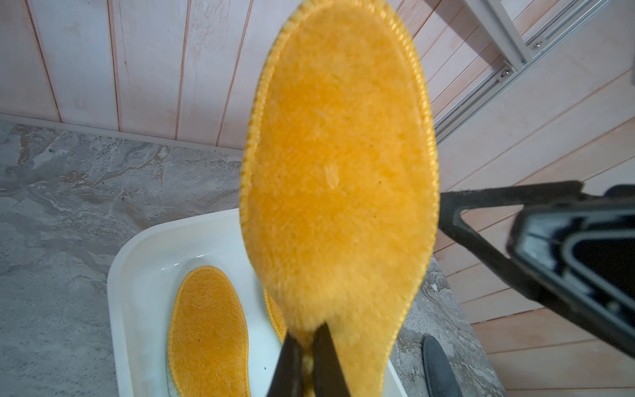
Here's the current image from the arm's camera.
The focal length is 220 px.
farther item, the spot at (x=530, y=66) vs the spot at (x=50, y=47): the spot at (x=530, y=66)
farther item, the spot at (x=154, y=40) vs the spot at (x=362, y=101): the spot at (x=154, y=40)
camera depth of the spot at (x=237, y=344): 24.3 centimetres
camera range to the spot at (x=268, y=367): 26.4 centimetres
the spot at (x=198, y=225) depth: 25.0 centimetres
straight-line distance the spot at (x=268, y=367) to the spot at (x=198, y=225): 17.7 centimetres
